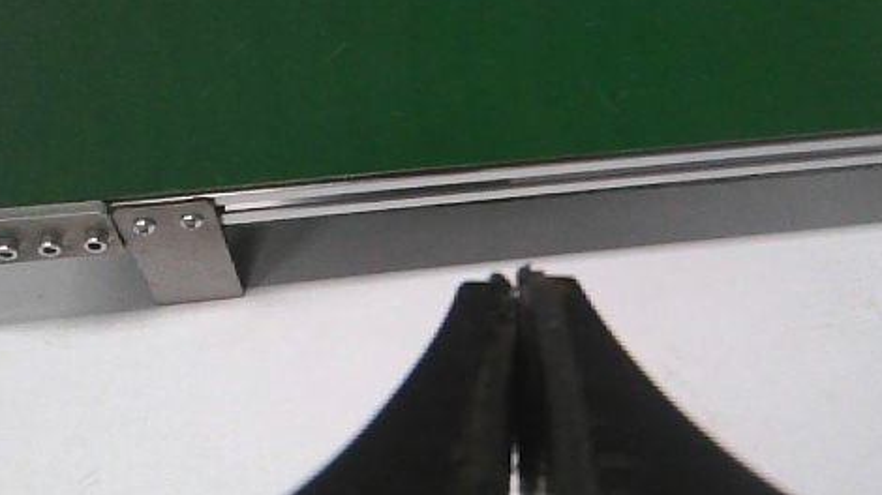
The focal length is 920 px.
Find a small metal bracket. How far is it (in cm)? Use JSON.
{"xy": [175, 237], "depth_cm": 33.4}
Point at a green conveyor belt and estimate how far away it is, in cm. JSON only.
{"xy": [117, 57], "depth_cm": 35.9}
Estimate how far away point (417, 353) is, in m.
0.365
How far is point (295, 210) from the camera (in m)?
0.337
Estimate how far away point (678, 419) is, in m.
0.083
